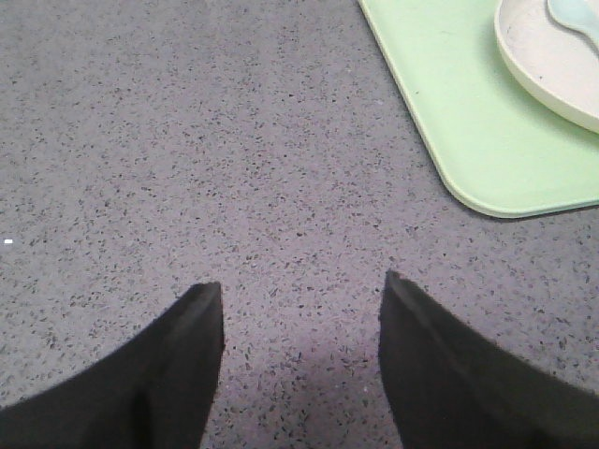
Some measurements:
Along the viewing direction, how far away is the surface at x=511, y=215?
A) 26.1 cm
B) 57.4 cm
A) 26.1 cm
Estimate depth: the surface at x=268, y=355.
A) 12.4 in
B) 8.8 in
B) 8.8 in
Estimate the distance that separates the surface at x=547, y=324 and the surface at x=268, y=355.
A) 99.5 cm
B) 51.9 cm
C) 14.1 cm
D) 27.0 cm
C) 14.1 cm
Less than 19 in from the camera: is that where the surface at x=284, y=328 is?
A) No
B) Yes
B) Yes
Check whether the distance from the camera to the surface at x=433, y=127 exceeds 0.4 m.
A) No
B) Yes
A) No
